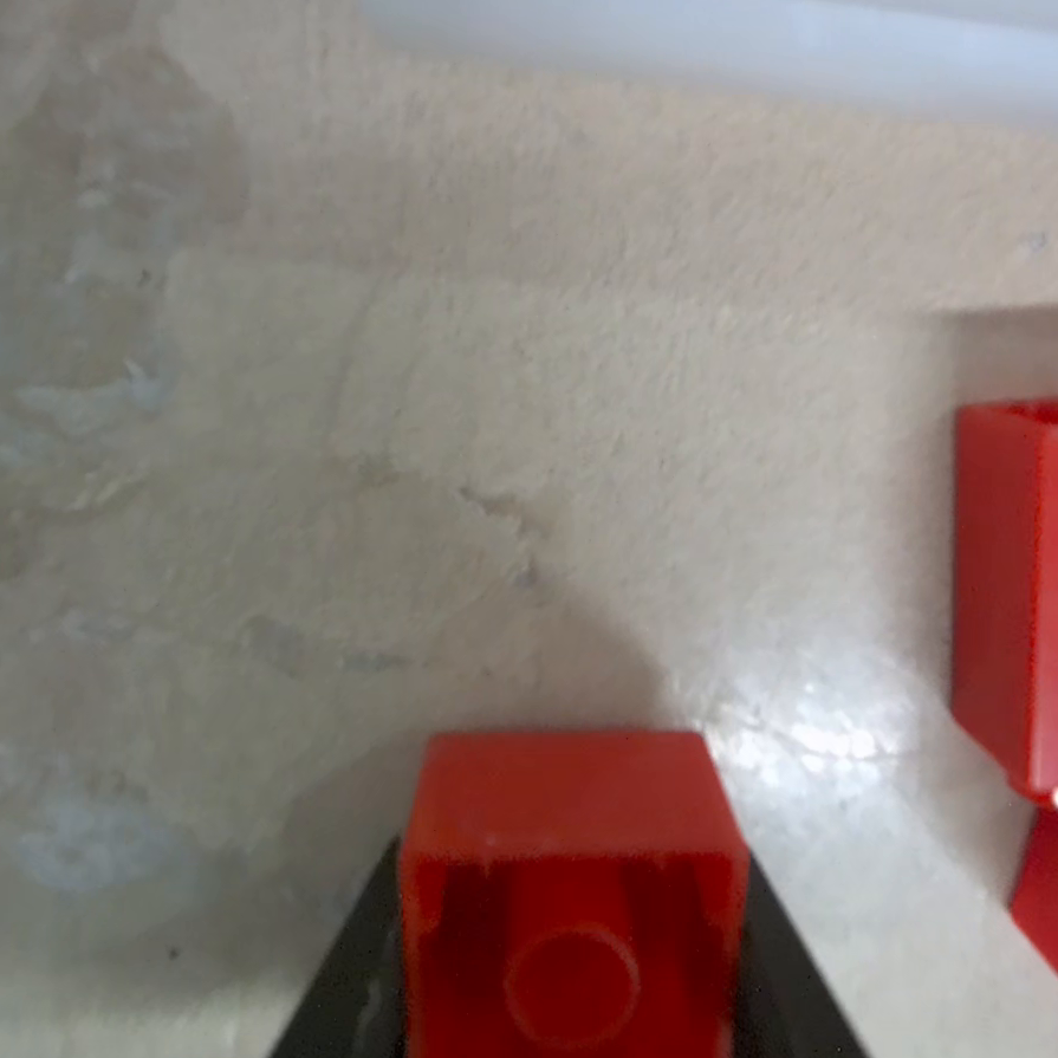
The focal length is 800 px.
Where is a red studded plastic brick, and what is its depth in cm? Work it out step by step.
Position in the image: (575, 864)
Endpoints: (404, 949), (738, 949)
Apparent size = 738 - 404 = 334 px
True size: about 3.1 cm
Distance = focal length * true size / apparent size = 800 * 3.1 / 334 = 7.4 cm
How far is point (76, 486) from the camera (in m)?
0.09
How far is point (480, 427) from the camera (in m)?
0.09
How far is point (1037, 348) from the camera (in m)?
0.09
